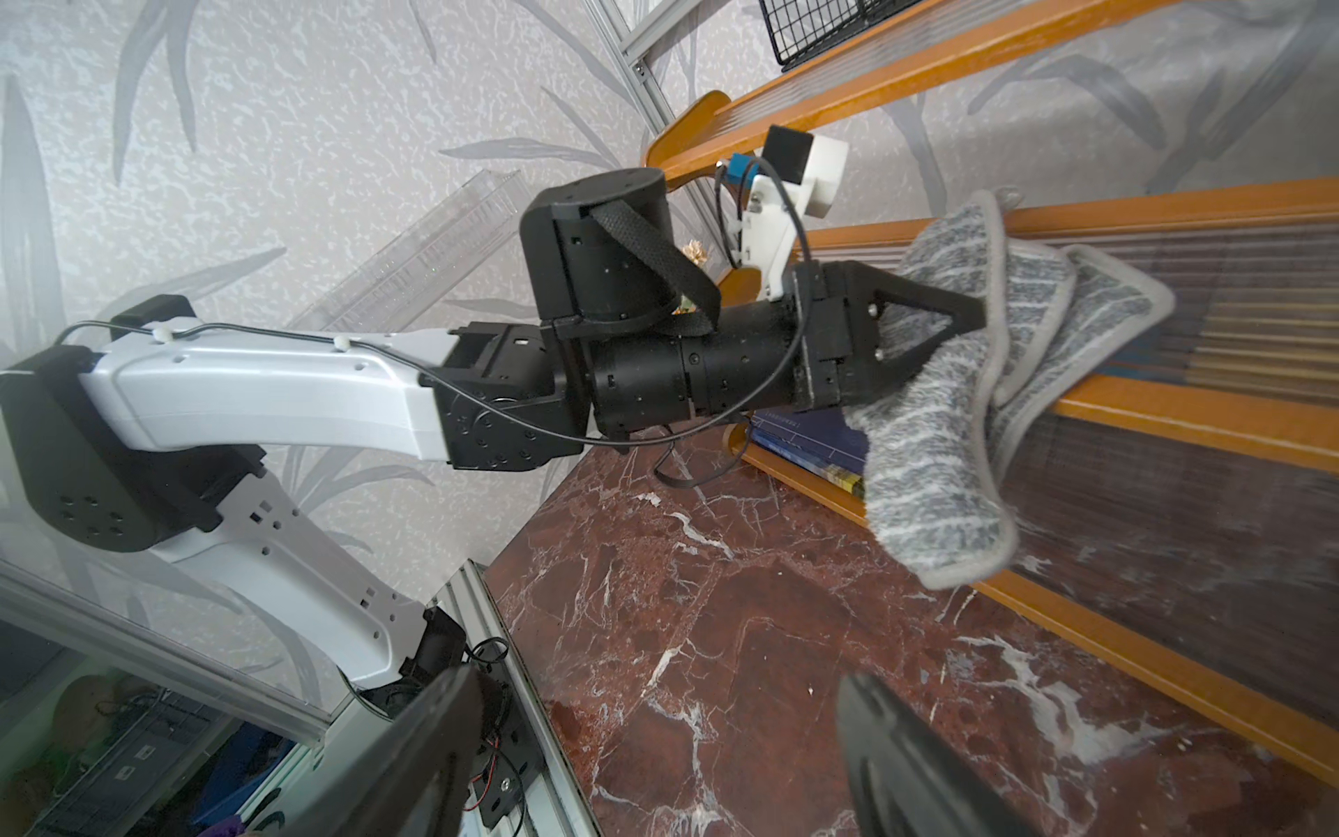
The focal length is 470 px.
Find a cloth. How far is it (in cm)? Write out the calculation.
Position in the image: (1071, 303)
Edges: (875, 535), (1058, 250)
Size in the image = √((1058 − 875)² + (535 − 250)²) = 339 px
Physical size ≈ 16.0 cm
Depth = focal length × physical size ÷ size in the image = 470 × 16.0 ÷ 339 = 22.2 cm
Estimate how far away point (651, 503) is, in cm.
60.6
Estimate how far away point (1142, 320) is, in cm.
20.8
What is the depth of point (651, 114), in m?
0.81
